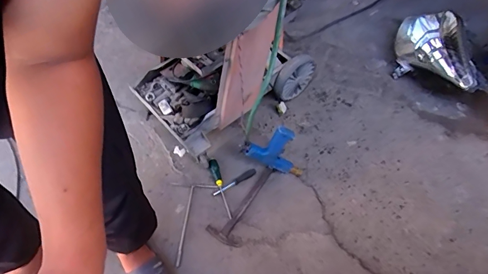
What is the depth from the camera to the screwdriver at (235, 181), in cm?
125.6
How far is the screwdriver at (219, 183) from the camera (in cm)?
123.4
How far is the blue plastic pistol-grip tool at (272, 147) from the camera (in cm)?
122.3
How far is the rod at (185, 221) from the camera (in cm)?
117.1
